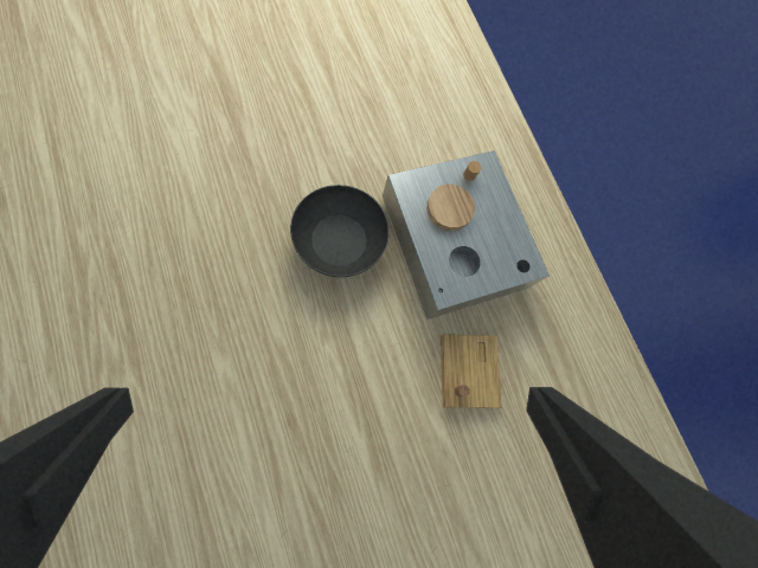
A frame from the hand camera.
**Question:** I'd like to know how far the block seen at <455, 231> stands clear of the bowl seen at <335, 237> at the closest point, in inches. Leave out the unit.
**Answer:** 0.4

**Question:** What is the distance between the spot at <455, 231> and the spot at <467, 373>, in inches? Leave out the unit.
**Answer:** 4.7

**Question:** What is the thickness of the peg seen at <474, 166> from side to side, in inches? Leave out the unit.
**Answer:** 0.5

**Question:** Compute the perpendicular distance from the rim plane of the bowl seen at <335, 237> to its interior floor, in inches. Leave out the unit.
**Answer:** 1.0

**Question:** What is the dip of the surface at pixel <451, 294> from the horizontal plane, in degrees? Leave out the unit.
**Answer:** 0

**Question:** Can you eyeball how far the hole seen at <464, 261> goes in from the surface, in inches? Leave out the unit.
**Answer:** 0.6

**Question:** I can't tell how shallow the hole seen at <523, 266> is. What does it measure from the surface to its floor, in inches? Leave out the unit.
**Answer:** 0.7

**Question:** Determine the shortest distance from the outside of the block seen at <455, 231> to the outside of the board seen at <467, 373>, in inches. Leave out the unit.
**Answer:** 0.7

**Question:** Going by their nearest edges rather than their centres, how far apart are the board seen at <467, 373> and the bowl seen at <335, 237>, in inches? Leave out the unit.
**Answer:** 3.3

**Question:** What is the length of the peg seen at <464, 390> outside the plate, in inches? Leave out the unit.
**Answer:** 0.5

